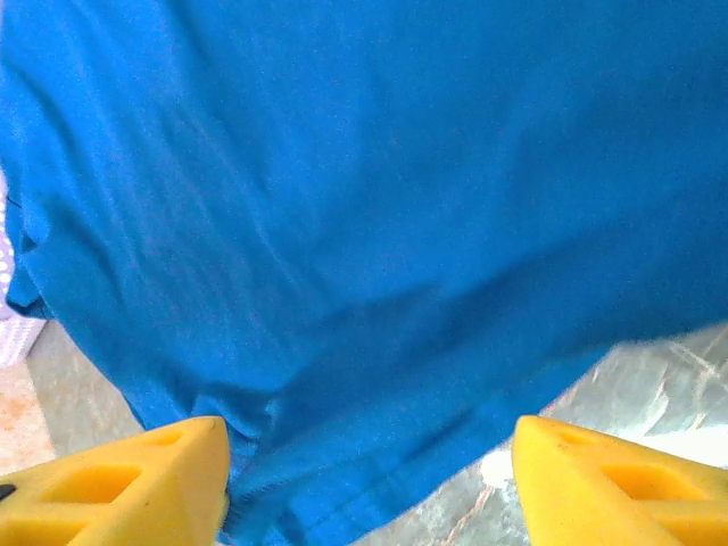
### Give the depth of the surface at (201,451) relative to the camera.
About 8.0 centimetres

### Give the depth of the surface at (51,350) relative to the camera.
About 55.3 centimetres

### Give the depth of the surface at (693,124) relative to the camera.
About 11.1 centimetres

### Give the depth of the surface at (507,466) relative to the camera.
About 16.4 centimetres

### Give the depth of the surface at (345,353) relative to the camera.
About 20.3 centimetres

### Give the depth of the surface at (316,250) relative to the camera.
About 20.0 centimetres

